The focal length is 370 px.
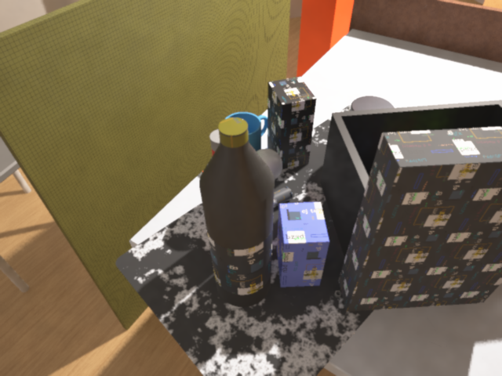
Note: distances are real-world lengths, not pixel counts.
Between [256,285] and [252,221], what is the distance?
0.150 m

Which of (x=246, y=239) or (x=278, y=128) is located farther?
(x=278, y=128)

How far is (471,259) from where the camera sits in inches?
18.59

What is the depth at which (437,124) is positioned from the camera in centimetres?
65.6

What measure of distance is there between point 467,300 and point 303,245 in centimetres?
27.3

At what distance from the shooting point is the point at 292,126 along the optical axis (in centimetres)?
70.4

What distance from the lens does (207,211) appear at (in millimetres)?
431

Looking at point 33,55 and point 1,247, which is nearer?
point 33,55

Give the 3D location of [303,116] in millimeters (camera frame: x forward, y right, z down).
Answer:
(694, 99, -134)

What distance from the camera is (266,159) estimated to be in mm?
709

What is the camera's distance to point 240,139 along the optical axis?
0.372 metres

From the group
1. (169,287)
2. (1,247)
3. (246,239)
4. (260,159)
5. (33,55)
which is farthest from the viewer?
(1,247)

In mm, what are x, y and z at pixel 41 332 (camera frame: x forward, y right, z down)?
(1258, -708, 490)

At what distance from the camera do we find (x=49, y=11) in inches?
92.76

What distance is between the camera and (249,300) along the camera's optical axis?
0.556m

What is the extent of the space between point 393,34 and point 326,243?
952 mm

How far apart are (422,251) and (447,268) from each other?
64 mm
